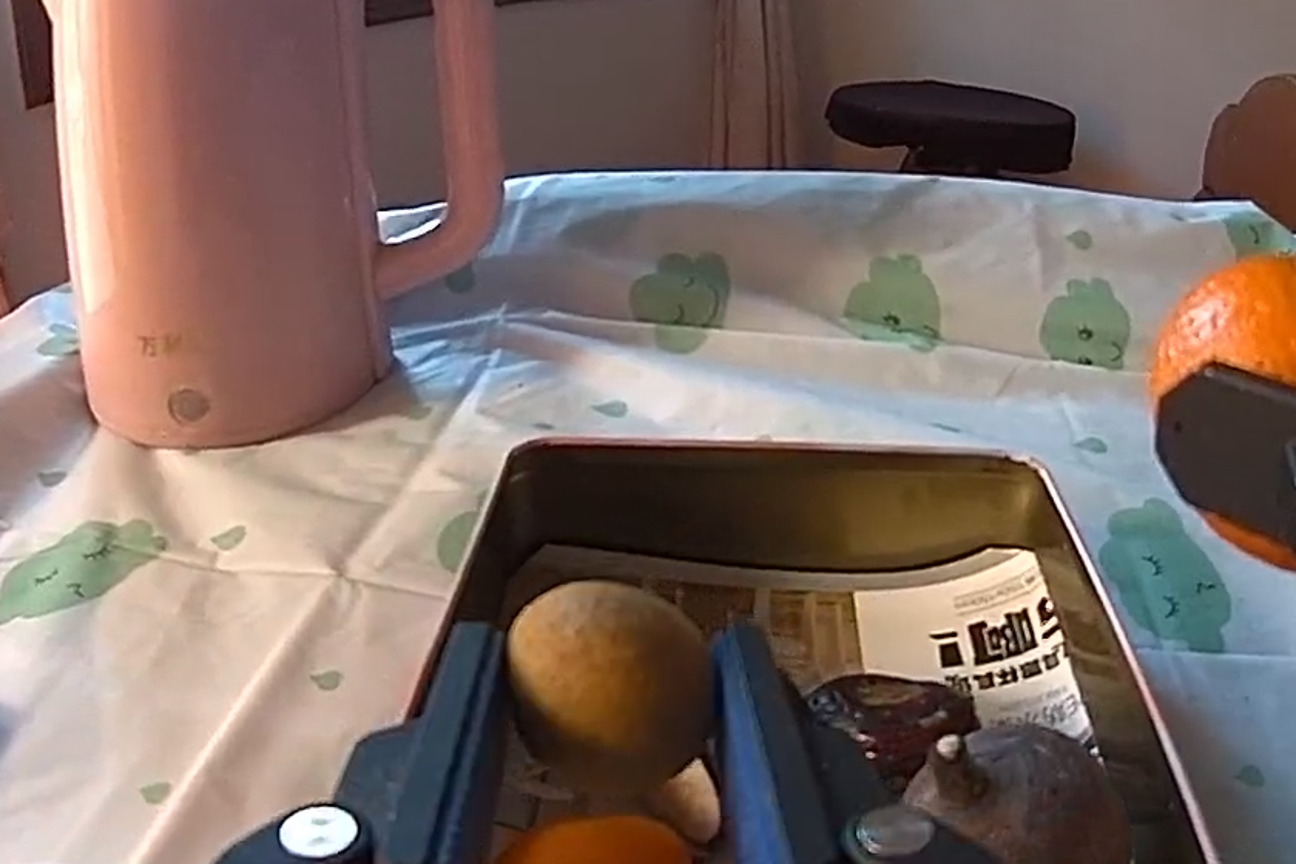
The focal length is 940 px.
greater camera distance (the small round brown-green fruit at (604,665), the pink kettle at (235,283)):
The pink kettle
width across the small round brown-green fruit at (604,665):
24 millimetres
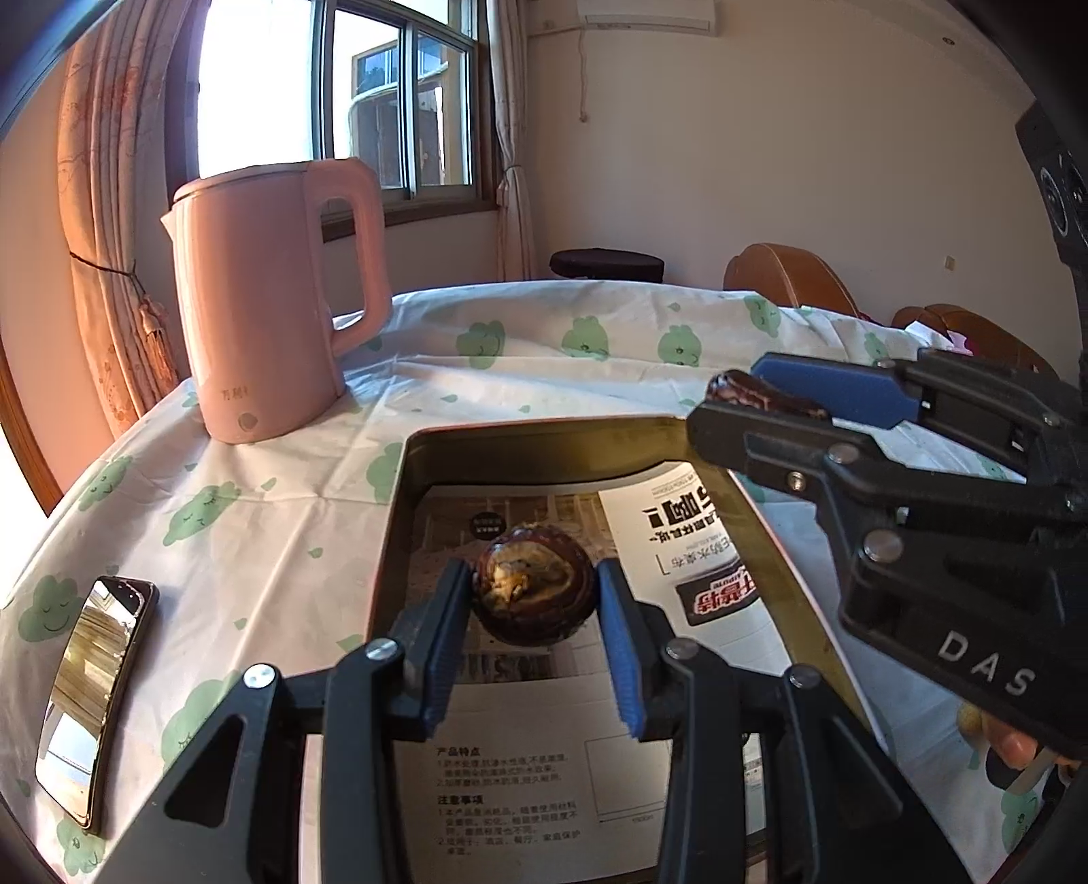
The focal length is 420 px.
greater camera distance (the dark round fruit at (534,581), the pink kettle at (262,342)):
The pink kettle
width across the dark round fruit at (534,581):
34 millimetres
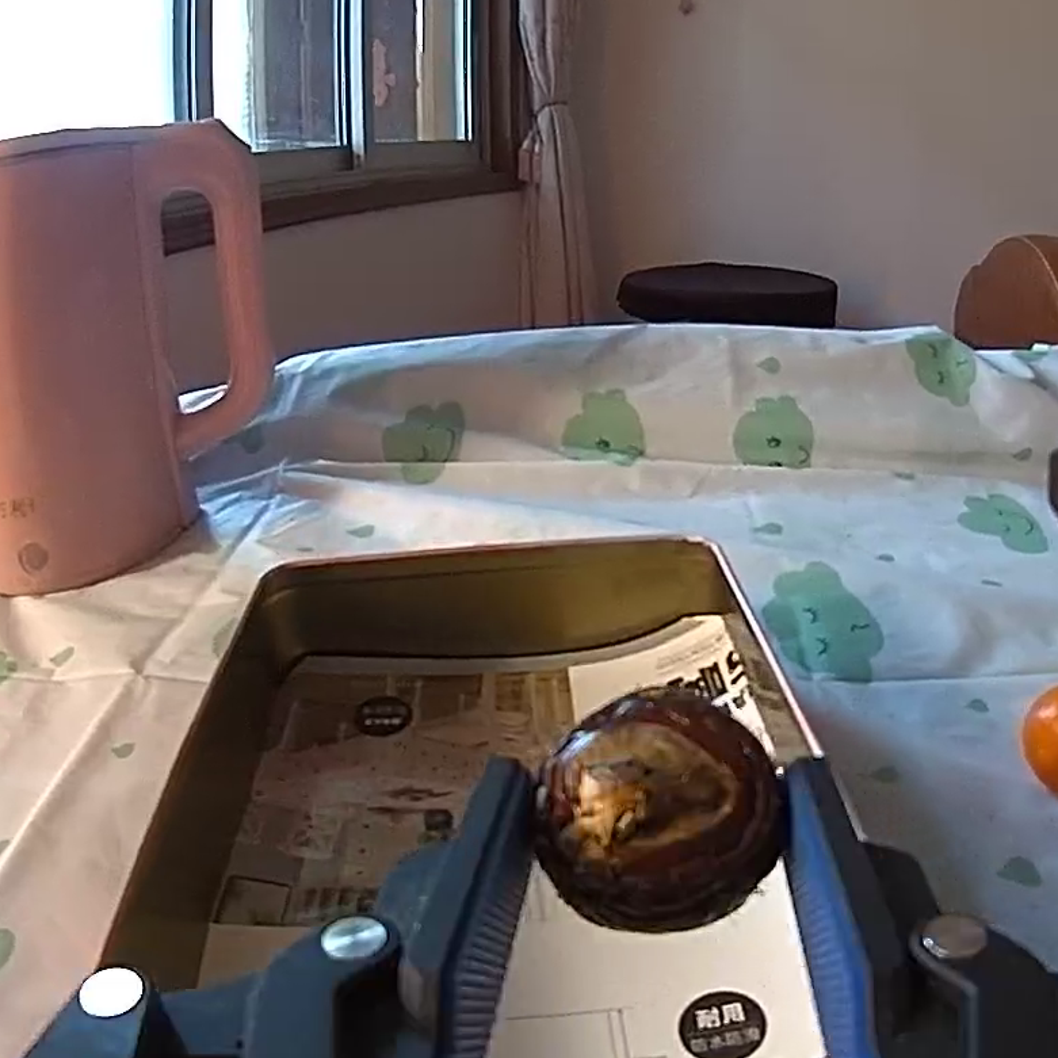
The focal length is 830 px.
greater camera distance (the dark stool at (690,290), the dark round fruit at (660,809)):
The dark stool
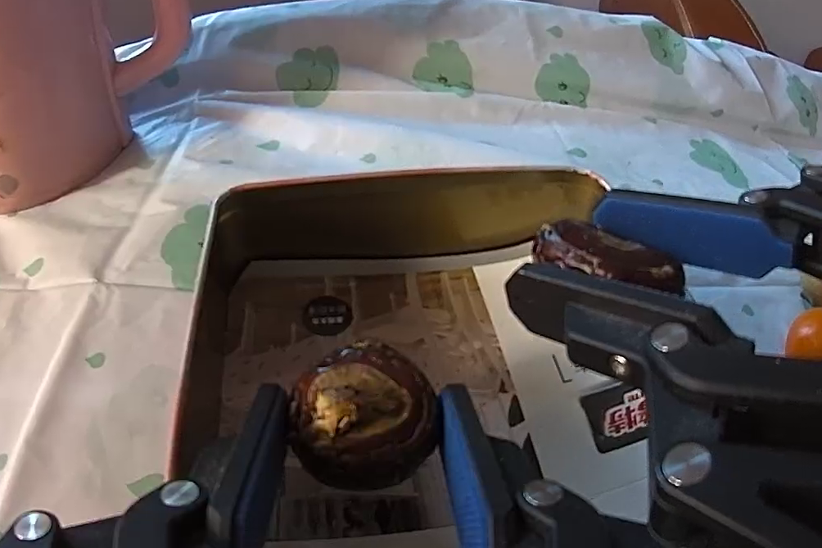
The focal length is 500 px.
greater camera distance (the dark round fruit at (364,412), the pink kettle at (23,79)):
The pink kettle
